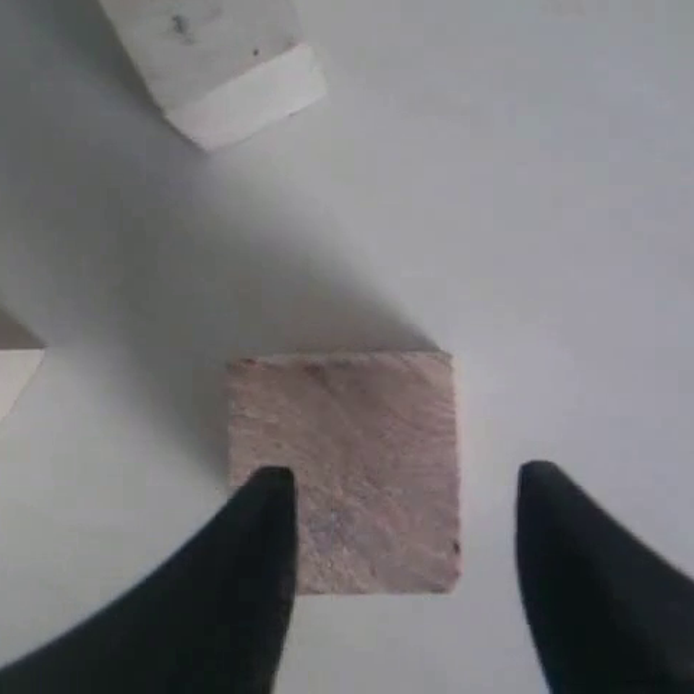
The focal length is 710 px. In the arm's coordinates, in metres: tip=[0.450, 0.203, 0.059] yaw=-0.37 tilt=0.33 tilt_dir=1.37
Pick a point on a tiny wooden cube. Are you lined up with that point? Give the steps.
Tiny wooden cube: pixel (360, 425)
Where the gripper would land: (409, 477)
Error right in the image ≈ -0.010 m
Error up in the image ≈ 0.010 m
Image right, in the arm's axes = (cos(yaw), sin(yaw)) = (cos(-0.37), sin(-0.37)) = (0.932, -0.362)
Image up, in the arm's axes = (-sin(yaw), cos(yaw)) = (0.362, 0.932)
Move = error right × image right + error up × image up = -0.010 × (0.932, -0.362) + 0.010 × (0.362, 0.932) = (-0.006, 0.013) m
New position = tip + move = (0.450, 0.203) + (-0.006, 0.013) = (0.444, 0.216) m
Length of the move = √((-0.006)² + 0.013²) = 0.014 m
Lined up (within 0.02 m)? 0.014 < 0.02, so yes
